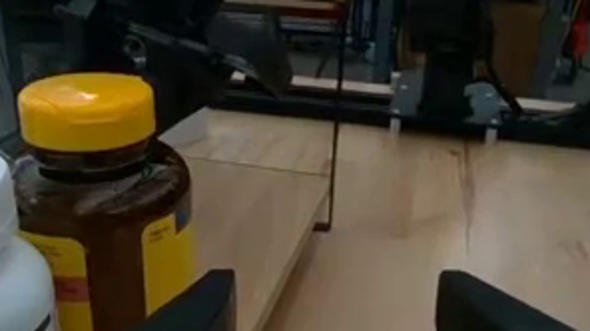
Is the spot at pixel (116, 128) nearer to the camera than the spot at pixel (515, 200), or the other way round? The spot at pixel (116, 128)
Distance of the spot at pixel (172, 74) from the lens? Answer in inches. 14.7 inches
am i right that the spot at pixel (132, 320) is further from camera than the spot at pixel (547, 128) No
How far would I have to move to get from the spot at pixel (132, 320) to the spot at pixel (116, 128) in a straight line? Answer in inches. 2.7 inches
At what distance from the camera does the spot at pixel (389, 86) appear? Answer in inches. 33.5 inches
